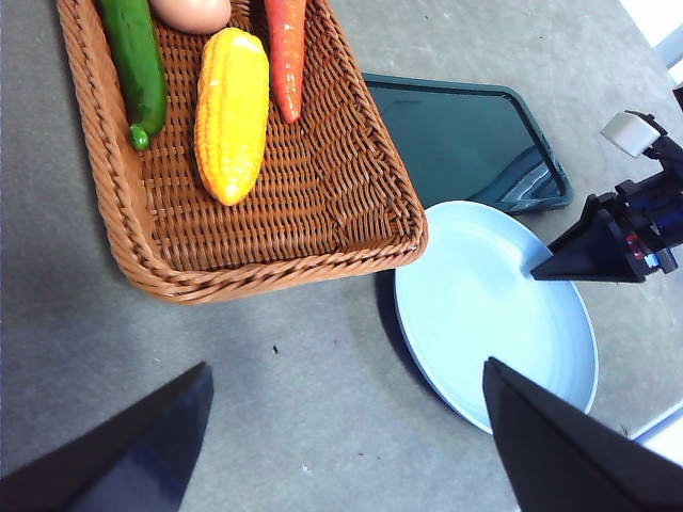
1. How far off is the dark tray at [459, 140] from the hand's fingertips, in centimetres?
The gap between the jaw tips and the dark tray at [459, 140] is about 42.5 centimetres.
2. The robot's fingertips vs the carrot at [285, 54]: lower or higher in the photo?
The robot's fingertips are lower in the photo.
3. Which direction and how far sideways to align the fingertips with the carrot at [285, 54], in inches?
The side-to-side move that centers the gripper on the carrot at [285, 54] is 2.0 inches to the left.
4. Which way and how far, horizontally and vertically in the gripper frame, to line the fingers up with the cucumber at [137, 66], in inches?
To line the gripper up with the cucumber at [137, 66] in its own frame, it should move 5.4 inches to the left and 3.0 inches up.
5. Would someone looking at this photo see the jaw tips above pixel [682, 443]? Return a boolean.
True.
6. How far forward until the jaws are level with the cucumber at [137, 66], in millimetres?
The forward offset of the cucumber at [137, 66] from the gripper's fingertips along the gripper's axis is 232 millimetres.
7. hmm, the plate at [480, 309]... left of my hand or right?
To center on the plate at [480, 309], the arm must translate right.
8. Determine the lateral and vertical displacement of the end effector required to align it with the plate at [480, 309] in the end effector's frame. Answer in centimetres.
The in-plane displacement from the gripper axis to the plate at [480, 309] amounts to 11.0 centimetres to the right and 11.5 centimetres down.
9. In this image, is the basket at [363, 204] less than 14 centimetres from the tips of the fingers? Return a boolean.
False
